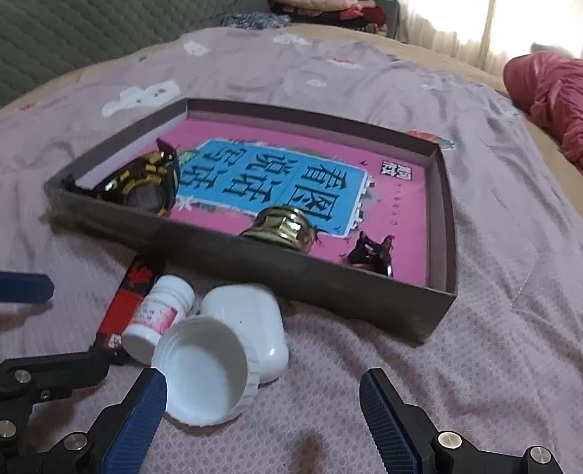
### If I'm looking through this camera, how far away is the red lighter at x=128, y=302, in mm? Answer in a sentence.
In camera coordinates, the red lighter at x=128, y=302 has a depth of 177 mm.

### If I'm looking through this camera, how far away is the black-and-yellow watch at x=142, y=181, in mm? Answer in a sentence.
In camera coordinates, the black-and-yellow watch at x=142, y=181 has a depth of 202 mm.

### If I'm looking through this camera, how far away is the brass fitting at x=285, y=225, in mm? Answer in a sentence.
In camera coordinates, the brass fitting at x=285, y=225 has a depth of 180 mm.

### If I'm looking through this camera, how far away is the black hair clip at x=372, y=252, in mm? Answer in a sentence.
In camera coordinates, the black hair clip at x=372, y=252 has a depth of 196 mm.

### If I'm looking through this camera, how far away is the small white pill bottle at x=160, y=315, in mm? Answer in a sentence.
In camera coordinates, the small white pill bottle at x=160, y=315 has a depth of 158 mm.

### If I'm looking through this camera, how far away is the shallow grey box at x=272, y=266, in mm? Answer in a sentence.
In camera coordinates, the shallow grey box at x=272, y=266 has a depth of 178 mm.

